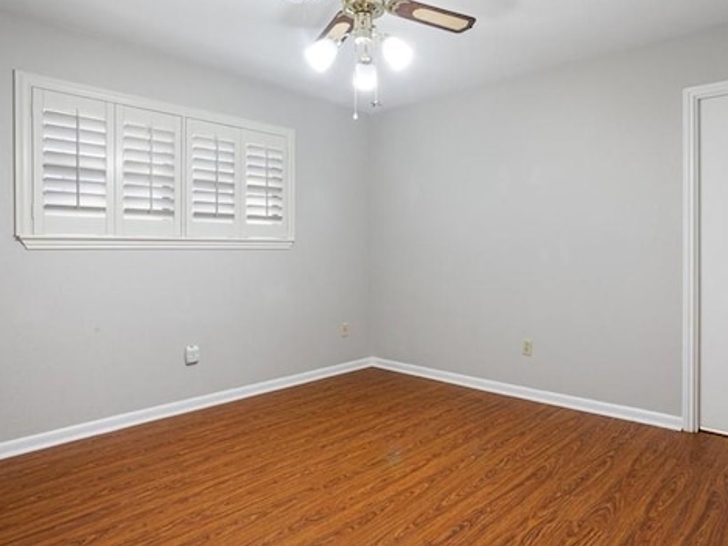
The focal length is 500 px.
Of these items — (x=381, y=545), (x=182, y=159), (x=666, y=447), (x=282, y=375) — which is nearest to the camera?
(x=381, y=545)

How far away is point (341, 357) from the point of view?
4.87 metres

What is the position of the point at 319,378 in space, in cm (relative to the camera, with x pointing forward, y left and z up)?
(464, 40, -96)

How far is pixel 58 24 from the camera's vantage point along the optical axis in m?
3.06

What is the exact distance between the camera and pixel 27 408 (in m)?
3.07

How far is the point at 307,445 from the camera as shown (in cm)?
310

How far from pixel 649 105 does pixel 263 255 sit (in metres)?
3.09

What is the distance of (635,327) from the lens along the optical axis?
337cm

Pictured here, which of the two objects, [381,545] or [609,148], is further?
[609,148]

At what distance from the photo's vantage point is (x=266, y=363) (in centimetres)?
426

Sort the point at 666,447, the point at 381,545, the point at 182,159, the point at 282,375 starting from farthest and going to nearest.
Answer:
the point at 282,375, the point at 182,159, the point at 666,447, the point at 381,545

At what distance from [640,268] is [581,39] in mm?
1587

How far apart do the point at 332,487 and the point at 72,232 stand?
221 cm

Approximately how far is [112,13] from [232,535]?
9.44 feet

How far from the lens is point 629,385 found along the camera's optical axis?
342 centimetres

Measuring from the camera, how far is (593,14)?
2.82 m

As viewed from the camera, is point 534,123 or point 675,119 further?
point 534,123

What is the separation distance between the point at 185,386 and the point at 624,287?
324 cm

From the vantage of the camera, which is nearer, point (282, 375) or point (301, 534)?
point (301, 534)

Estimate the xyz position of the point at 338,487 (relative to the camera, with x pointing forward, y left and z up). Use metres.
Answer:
(2.55, 0.12, -1.07)

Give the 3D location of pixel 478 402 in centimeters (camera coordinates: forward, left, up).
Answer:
(389, -90, -100)

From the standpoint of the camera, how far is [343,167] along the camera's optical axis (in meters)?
4.81

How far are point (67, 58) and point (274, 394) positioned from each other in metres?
2.79
